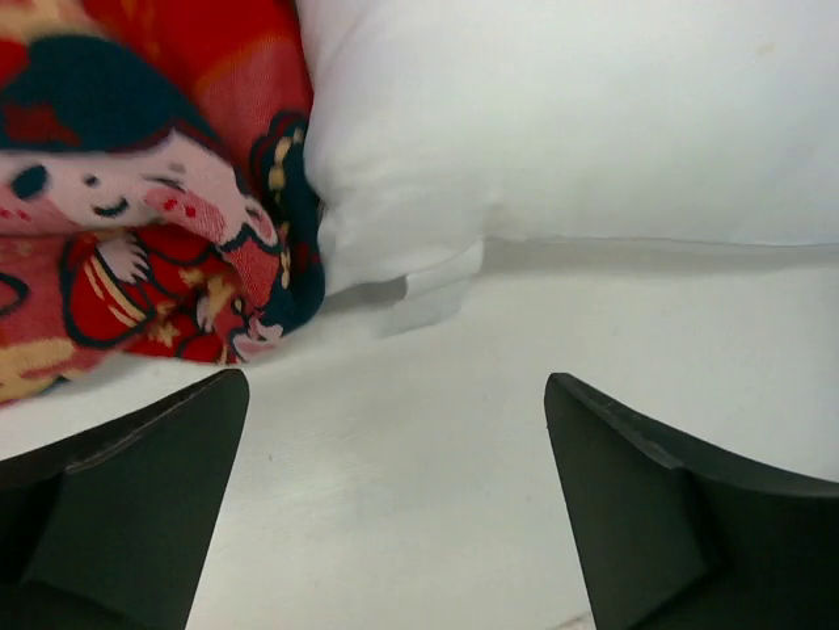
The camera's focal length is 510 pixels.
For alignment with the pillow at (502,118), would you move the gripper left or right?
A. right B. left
A. right
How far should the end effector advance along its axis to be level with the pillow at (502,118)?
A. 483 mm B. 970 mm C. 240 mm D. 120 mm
D. 120 mm
